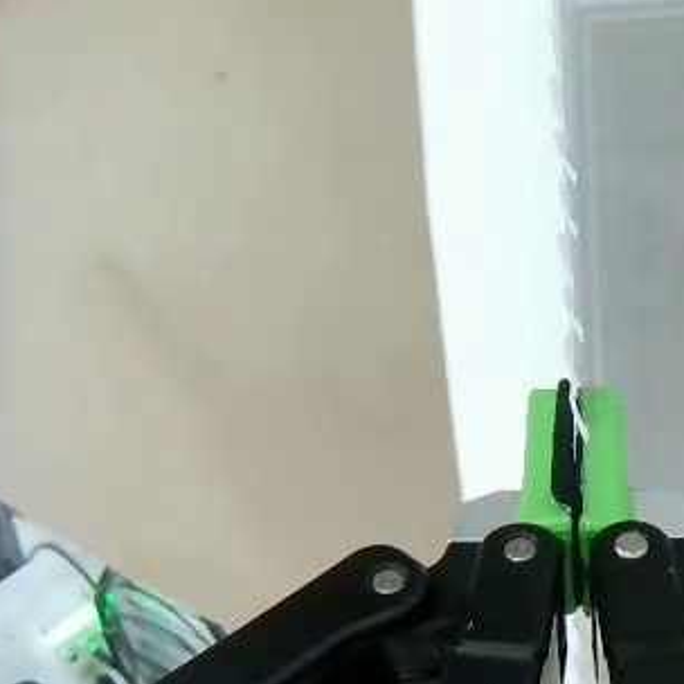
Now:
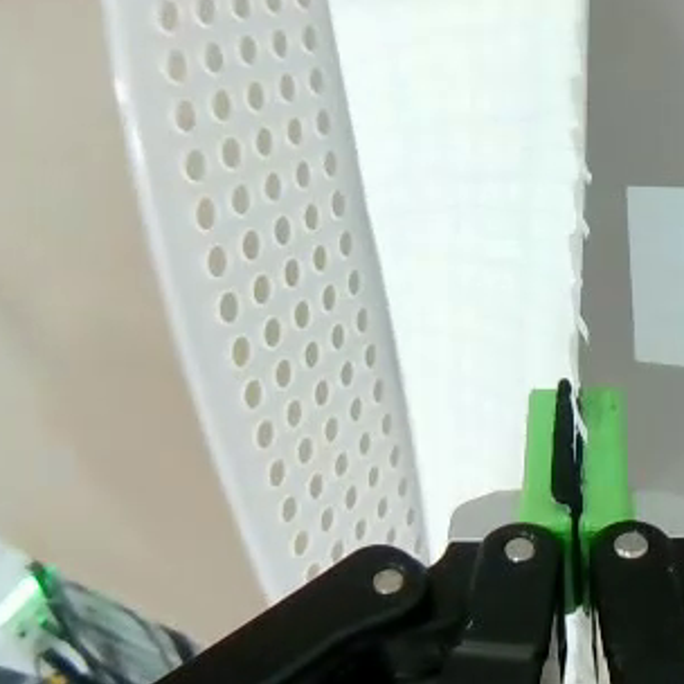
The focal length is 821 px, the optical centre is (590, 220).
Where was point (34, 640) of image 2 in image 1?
[84, 665]
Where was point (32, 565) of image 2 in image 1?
[94, 594]
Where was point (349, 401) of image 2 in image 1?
hidden
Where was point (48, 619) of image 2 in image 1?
[101, 648]
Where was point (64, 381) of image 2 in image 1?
[234, 419]
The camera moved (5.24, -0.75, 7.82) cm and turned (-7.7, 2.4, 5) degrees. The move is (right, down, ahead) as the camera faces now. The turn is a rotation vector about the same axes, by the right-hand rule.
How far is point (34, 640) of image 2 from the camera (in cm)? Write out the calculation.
In image 1: (84, 665)
Lens distortion: too large to triangulate
Estimated depth ≈ 68.0 cm
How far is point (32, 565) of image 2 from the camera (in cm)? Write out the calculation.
In image 1: (94, 594)
Lens distortion: too large to triangulate
Estimated depth ≈ 70.0 cm
